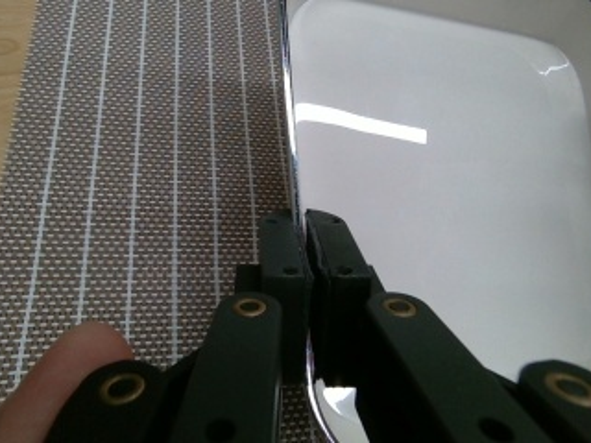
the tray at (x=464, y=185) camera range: 15.6 cm.
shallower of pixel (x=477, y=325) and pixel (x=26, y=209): Pixel (x=26, y=209).
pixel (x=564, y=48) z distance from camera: 17.9 cm.
